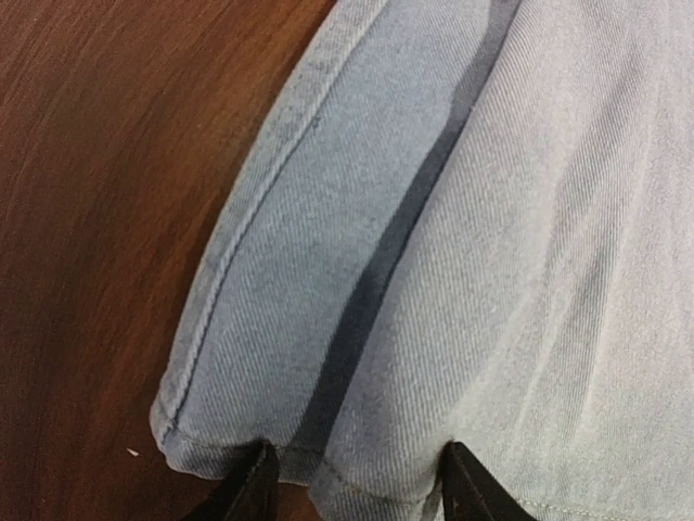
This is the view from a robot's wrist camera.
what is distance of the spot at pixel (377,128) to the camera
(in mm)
It's 103 mm away.
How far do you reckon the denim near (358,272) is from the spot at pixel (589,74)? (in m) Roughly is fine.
Around 0.12 m.
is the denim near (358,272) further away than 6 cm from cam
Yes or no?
Yes
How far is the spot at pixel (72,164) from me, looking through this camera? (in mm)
Close to 96 mm.
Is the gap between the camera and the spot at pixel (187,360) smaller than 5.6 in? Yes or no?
Yes
